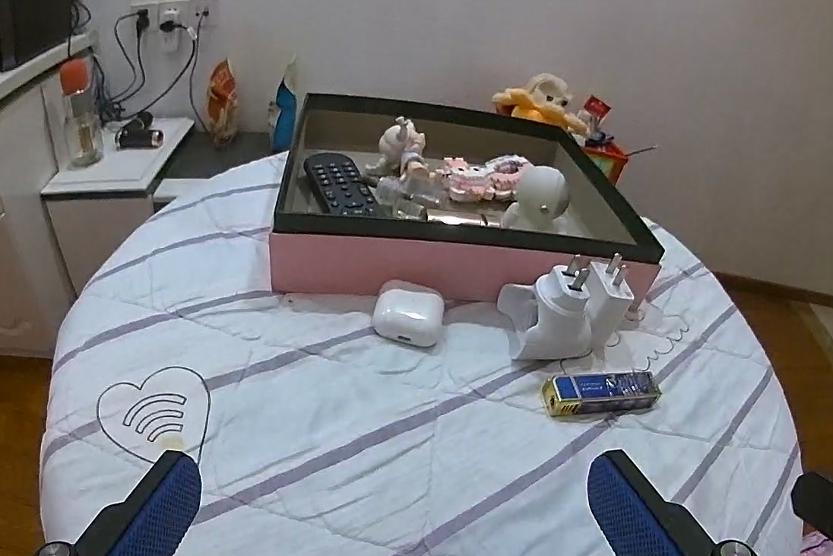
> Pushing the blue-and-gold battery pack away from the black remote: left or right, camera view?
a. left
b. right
b
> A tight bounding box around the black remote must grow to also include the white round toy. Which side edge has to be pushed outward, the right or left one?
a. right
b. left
a
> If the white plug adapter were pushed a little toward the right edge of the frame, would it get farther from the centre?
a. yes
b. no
a
